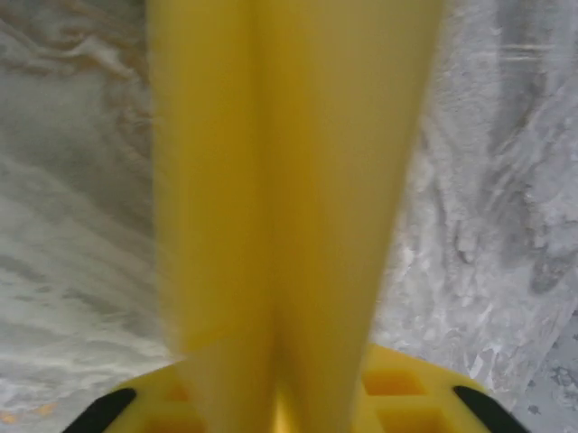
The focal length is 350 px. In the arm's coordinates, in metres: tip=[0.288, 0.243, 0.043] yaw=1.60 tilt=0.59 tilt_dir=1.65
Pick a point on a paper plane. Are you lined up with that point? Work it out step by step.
Paper plane: at (289, 180)
Where the gripper would land: (271, 326)
Error right in the picture ≈ 0.012 m
Error up in the picture ≈ 0.040 m
Picture right, in the arm's axes = (cos(yaw), sin(yaw)) = (cos(1.60), sin(1.60)) = (-0.029, 1.000)
Picture up, in the arm's axes = (-sin(yaw), cos(yaw)) = (-1.000, -0.029)
Move = error right × picture right + error up × picture up = 0.012 × (-0.029, 1.000) + 0.040 × (-1.000, -0.029) = (-0.040, 0.011) m
New position = tip + move = (0.288, 0.243) + (-0.040, 0.011) = (0.248, 0.254) m
Distance to move = √((-0.040)² + 0.011²) = 0.041 m
Lined up (within 0.02 m)? 0.041 ≥ 0.02, so no
